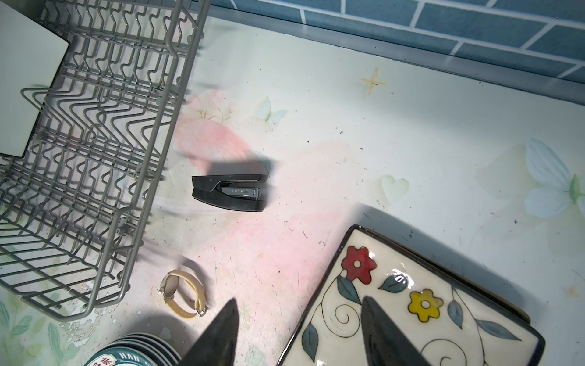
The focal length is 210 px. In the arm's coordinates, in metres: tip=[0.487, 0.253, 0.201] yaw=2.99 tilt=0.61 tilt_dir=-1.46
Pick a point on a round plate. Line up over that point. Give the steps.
Round plate: at (108, 355)
Where the gripper would land: (320, 247)
Gap right in the image ≈ -0.283 m
Gap up in the image ≈ -0.137 m
Image right, in the arm's axes = (cos(yaw), sin(yaw)) = (cos(2.99), sin(2.99)) = (-0.989, 0.151)
Image up, in the arm's axes = (-sin(yaw), cos(yaw)) = (-0.151, -0.989)
Move = gap right × image right + gap up × image up = -0.283 × (-0.989, 0.151) + (-0.137) × (-0.151, -0.989) = (0.301, 0.093) m
New position = tip + move = (0.487, 0.253) + (0.301, 0.093) = (0.788, 0.346) m
Distance to move = √(0.301² + 0.093²) = 0.315 m
Lined up before moving (within 0.02 m)? 0.315 ≥ 0.02, so no
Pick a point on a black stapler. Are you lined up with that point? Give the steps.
Black stapler: at (230, 192)
Where the gripper would land: (320, 247)
Gap right in the image ≈ -0.118 m
Gap up in the image ≈ 0.067 m
Image right, in the arm's axes = (cos(yaw), sin(yaw)) = (cos(2.99), sin(2.99)) = (-0.989, 0.151)
Image up, in the arm's axes = (-sin(yaw), cos(yaw)) = (-0.151, -0.989)
Move = gap right × image right + gap up × image up = -0.118 × (-0.989, 0.151) + 0.067 × (-0.151, -0.989) = (0.107, -0.084) m
New position = tip + move = (0.487, 0.253) + (0.107, -0.084) = (0.594, 0.169) m
Distance to move = √(0.107² + (-0.084)²) = 0.136 m
Lined up (within 0.02 m)? 0.136 ≥ 0.02, so no
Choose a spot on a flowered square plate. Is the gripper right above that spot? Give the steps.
Flowered square plate: at (458, 323)
Where the gripper would land: (320, 247)
Gap right in the image ≈ 0.149 m
Gap up in the image ≈ -0.065 m
Image right, in the arm's axes = (cos(yaw), sin(yaw)) = (cos(2.99), sin(2.99)) = (-0.989, 0.151)
Image up, in the arm's axes = (-sin(yaw), cos(yaw)) = (-0.151, -0.989)
Move = gap right × image right + gap up × image up = 0.149 × (-0.989, 0.151) + (-0.065) × (-0.151, -0.989) = (-0.138, 0.087) m
New position = tip + move = (0.487, 0.253) + (-0.138, 0.087) = (0.349, 0.340) m
Distance to move = √((-0.138)² + 0.087²) = 0.163 m
Lined up (within 0.02 m)? 0.163 ≥ 0.02, so no
